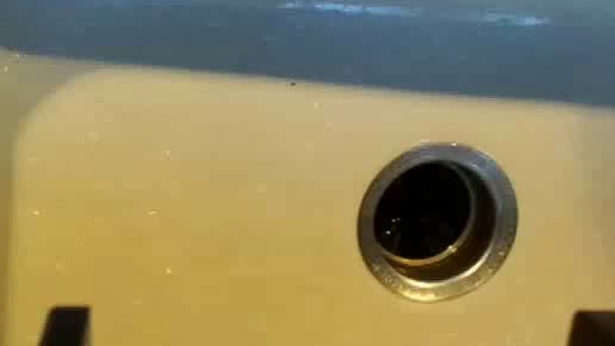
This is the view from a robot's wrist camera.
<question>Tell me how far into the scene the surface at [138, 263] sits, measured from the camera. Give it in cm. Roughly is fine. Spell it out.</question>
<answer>Sixty centimetres.</answer>
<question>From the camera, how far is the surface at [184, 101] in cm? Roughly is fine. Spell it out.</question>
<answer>Fifty-nine centimetres.</answer>
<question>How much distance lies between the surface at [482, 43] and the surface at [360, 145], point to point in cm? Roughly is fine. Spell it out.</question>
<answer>Ten centimetres.</answer>
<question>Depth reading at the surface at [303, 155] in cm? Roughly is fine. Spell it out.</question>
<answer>Sixty-one centimetres.</answer>
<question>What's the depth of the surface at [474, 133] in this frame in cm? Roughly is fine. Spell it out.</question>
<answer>Sixty-three centimetres.</answer>
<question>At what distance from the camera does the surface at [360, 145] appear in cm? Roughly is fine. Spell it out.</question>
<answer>Sixty-two centimetres.</answer>
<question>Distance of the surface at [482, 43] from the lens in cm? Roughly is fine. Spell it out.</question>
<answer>Sixty centimetres.</answer>
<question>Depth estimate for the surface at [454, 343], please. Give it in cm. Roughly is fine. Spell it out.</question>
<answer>Sixty-five centimetres.</answer>
